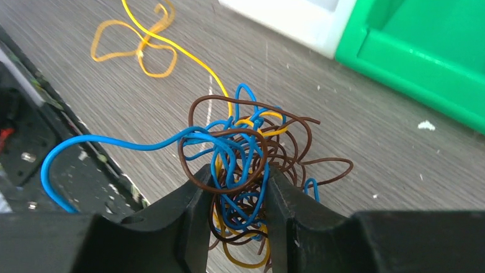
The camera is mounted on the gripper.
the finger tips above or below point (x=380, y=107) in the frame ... Below.
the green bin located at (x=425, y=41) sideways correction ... 14.4 cm to the right.
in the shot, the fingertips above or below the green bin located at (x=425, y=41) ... Below.
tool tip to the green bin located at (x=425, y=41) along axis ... 10.7 cm.
